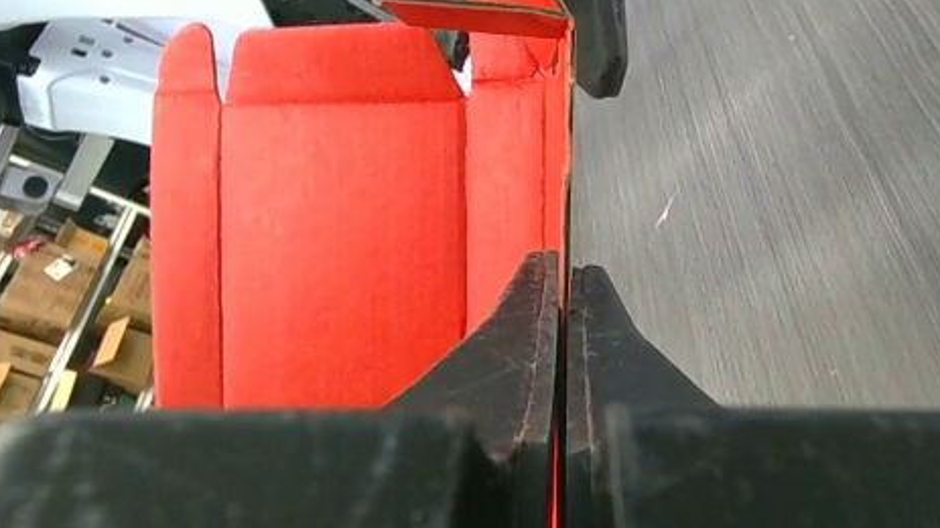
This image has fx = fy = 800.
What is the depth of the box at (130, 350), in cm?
362.0
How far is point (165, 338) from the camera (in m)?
0.23
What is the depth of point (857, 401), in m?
0.32
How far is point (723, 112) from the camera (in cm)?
47.9
